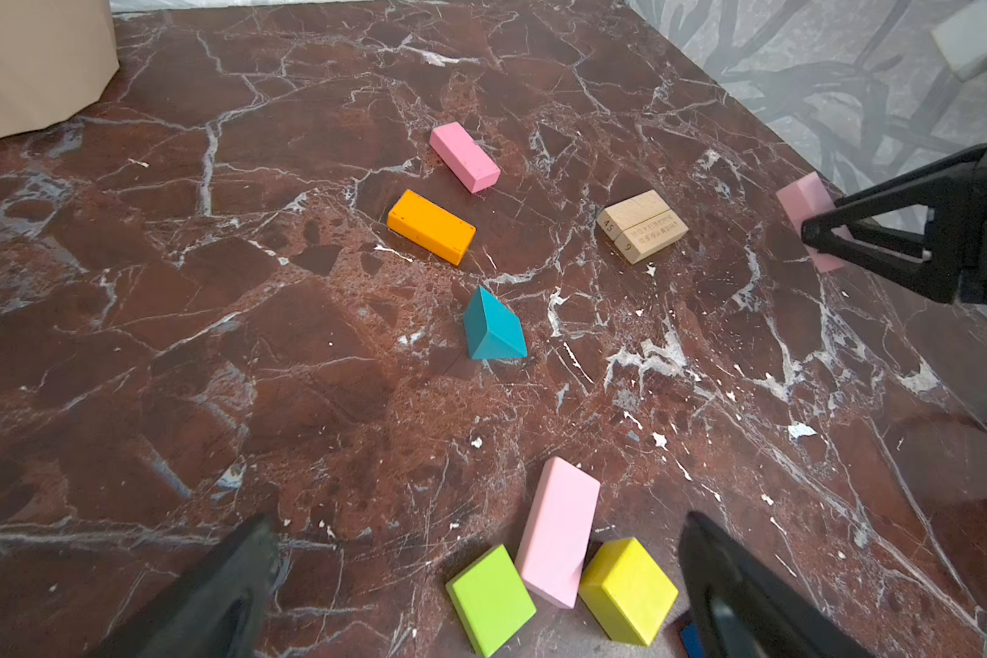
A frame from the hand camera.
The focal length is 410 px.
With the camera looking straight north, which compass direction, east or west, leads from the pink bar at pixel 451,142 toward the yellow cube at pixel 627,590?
east

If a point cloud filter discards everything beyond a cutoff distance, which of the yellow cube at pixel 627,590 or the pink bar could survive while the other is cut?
the yellow cube

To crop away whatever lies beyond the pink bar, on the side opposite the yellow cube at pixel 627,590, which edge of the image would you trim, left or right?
left

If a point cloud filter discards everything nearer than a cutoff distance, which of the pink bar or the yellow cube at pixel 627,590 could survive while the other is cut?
the pink bar

